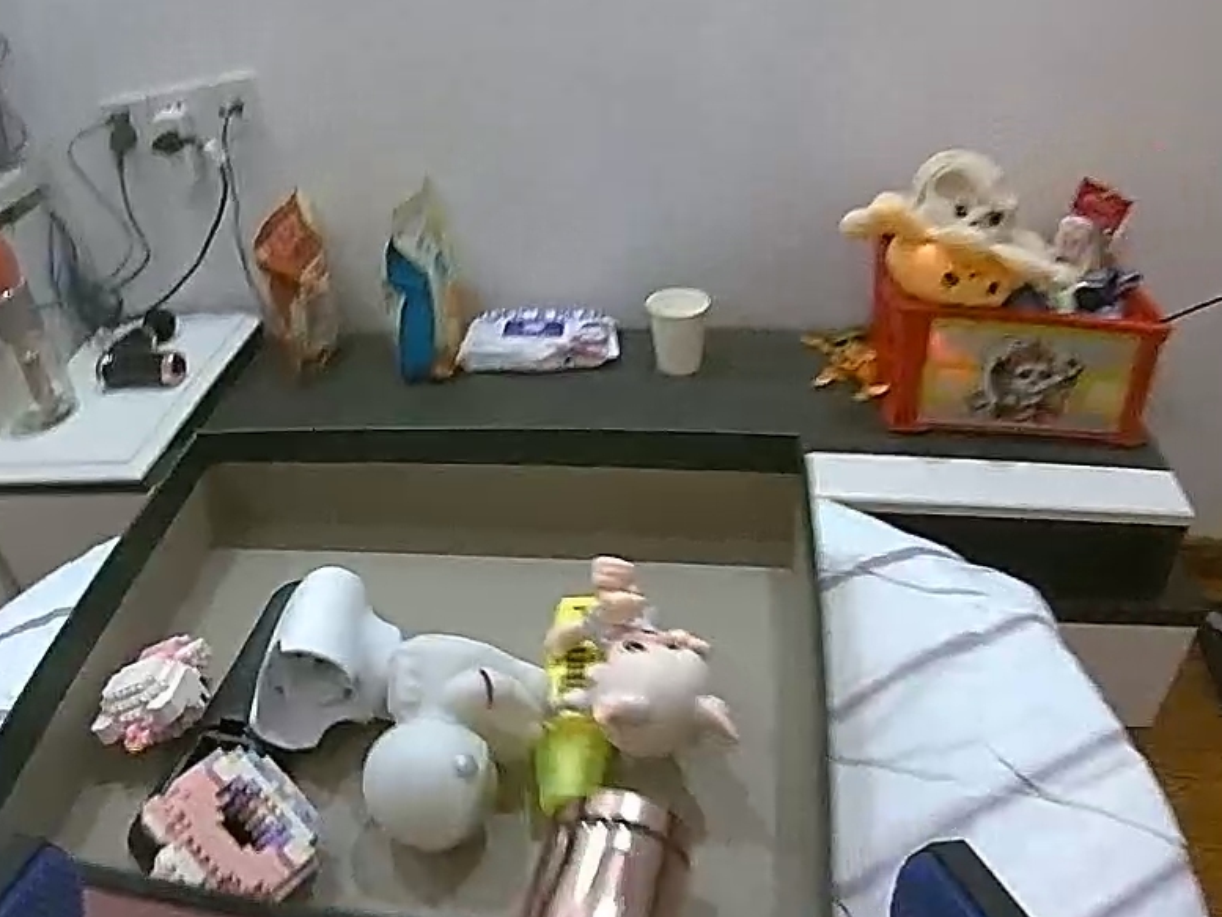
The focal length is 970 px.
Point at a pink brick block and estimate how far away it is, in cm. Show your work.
Position in the image: (242, 828)
Edges: (145, 802), (318, 836)
Apparent size = sqrt((318 - 145)**2 + (836 - 802)**2) = 176 px
True size ~ 5.8 cm
Distance = focal length * true size / apparent size = 970 * 5.8 / 176 = 32.0 cm
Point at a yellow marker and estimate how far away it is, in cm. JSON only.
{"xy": [568, 749], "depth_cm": 32.5}
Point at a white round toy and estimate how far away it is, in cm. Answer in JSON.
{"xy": [431, 776], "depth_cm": 29.7}
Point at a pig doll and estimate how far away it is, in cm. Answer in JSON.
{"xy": [644, 697], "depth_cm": 29.9}
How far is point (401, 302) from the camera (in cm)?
113.1
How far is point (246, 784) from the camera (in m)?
0.308
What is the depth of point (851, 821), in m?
0.310
